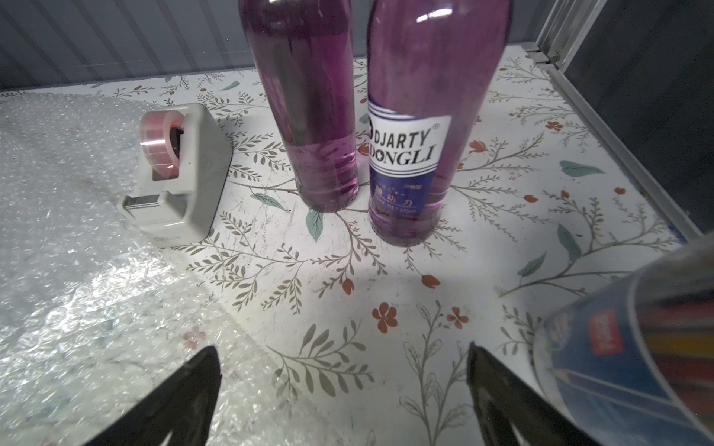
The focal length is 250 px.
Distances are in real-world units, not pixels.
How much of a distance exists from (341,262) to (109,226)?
211 millimetres

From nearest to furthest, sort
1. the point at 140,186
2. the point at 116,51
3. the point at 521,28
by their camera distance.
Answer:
1. the point at 140,186
2. the point at 521,28
3. the point at 116,51

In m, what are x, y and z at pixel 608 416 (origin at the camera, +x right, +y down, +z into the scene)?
(0.109, 0.076, 0.104)

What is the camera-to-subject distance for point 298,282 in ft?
0.602

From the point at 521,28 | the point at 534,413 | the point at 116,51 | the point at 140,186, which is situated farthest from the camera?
the point at 116,51

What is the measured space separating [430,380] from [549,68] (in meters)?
0.373

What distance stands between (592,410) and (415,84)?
0.151 m

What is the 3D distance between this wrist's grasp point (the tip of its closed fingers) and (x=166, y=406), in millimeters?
57

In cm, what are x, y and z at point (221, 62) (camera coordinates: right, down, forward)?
(-19.1, -22.3, 38.4)

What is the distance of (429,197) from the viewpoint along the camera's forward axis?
14.1 centimetres

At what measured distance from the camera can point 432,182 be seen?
0.433 ft

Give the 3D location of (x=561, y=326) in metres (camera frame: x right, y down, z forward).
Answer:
(0.112, 0.052, 0.130)

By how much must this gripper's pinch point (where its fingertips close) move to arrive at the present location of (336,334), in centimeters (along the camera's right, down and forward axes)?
(-0.7, 1.9, 6.8)

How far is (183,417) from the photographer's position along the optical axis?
7.8 cm

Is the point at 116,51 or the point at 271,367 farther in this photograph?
the point at 116,51

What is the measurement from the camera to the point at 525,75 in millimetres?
301

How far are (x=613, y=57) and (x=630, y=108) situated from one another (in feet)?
0.217

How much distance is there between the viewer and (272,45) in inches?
4.65

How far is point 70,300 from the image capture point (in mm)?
187

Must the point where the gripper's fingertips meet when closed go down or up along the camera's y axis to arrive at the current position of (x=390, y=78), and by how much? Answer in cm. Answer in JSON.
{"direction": "up", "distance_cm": 10.3}

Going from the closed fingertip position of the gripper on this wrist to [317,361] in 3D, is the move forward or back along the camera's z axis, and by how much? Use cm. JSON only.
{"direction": "forward", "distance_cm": 6.0}

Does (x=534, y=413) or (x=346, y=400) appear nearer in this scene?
(x=534, y=413)

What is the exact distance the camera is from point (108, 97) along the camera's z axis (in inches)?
13.40

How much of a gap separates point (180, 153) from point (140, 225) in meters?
0.060

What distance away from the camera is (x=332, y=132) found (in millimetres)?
153

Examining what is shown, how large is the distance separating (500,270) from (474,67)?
0.138m

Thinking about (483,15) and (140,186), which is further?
(140,186)
